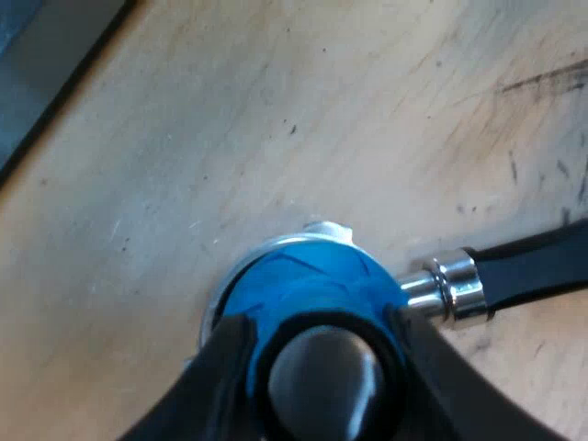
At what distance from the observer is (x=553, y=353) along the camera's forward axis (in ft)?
0.665

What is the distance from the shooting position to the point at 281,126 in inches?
8.02

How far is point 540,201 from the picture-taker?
8.32 inches

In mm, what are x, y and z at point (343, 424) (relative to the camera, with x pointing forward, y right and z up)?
(86, 6, -29)

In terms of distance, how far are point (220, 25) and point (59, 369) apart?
0.133 meters

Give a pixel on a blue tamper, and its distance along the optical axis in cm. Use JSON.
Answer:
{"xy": [309, 280], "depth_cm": 13.4}

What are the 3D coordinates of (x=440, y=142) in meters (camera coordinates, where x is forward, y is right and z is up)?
(0.210, 0.052, 0.034)

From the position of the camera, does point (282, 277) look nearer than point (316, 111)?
Yes

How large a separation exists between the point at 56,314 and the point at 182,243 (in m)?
0.046

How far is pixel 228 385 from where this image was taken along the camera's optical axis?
0.092 m

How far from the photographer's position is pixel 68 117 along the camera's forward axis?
0.638 ft

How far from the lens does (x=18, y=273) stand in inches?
7.24

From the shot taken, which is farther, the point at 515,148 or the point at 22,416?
the point at 515,148

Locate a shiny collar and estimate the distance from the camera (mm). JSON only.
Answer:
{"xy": [454, 285], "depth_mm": 177}

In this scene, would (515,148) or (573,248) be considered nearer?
(573,248)

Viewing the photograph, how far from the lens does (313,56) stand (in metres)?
0.210

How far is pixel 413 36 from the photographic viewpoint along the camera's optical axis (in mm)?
216

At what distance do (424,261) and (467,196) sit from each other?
31mm

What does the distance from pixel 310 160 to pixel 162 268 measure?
0.065 m
